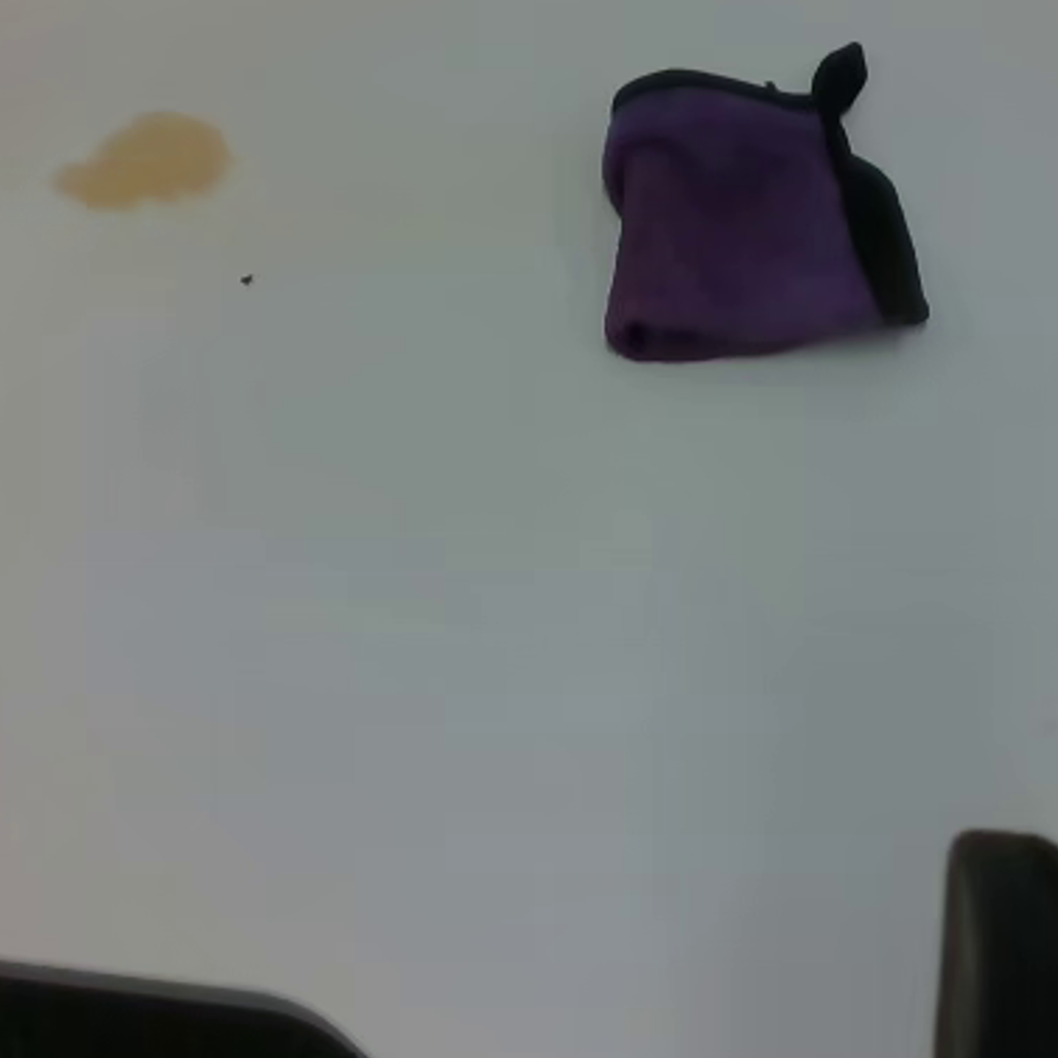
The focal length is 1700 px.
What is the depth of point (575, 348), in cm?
58.8
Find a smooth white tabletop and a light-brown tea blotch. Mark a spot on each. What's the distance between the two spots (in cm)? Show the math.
Smooth white tabletop: at (572, 695), depth ≈ 51.9 cm
Light-brown tea blotch: at (144, 160), depth ≈ 63.0 cm
Difference across the image ≈ 24.4 cm
Depth difference = 63.0 - 51.9 = 11.1 cm
Distance = √(difference across the image² + depth difference²) = √(24.4² + 11.1²) = 26.8 cm
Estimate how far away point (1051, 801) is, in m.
0.504
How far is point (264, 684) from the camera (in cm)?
51.9
